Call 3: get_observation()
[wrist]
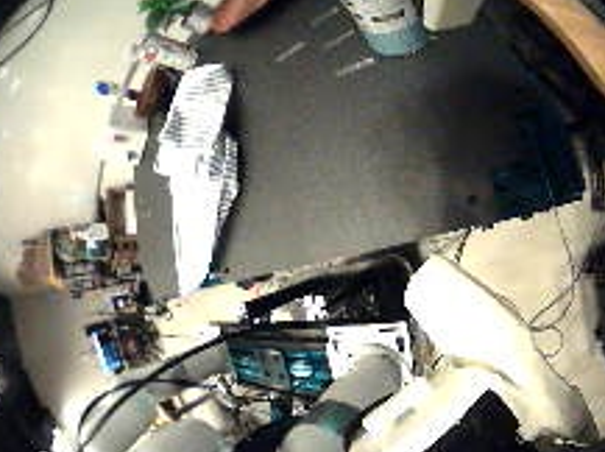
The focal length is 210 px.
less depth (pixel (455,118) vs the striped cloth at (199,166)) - pixel (455,118)
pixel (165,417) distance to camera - 142 cm
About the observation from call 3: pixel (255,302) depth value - 54 cm
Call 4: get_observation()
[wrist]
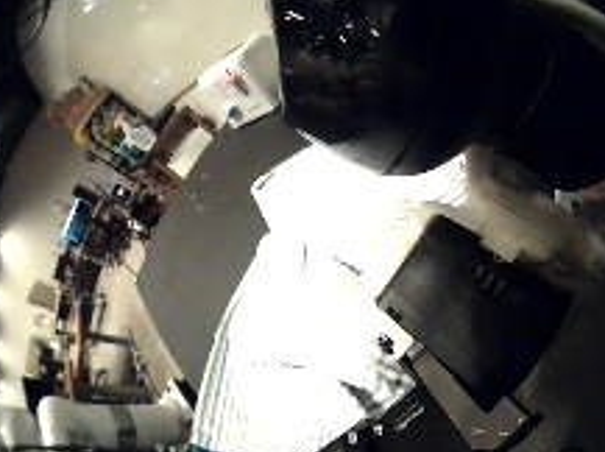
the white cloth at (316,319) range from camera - 21 cm
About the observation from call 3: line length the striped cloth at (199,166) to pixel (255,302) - 38 cm
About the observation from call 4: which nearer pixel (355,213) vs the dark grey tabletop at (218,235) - pixel (355,213)
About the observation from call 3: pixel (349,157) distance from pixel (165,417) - 286 cm
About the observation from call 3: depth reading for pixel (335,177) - 24 cm
